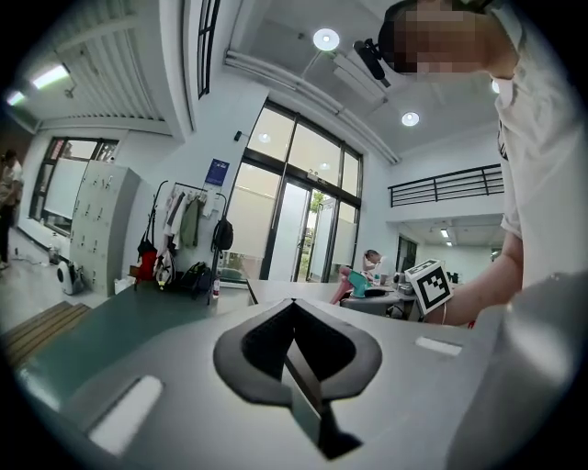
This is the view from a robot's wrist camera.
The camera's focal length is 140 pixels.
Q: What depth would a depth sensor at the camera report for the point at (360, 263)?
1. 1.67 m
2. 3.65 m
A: 2
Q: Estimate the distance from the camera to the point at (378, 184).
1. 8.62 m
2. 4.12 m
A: 2
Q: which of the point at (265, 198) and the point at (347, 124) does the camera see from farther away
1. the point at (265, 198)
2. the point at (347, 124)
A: 2
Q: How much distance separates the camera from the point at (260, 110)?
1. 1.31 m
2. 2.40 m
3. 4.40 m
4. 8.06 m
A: 2
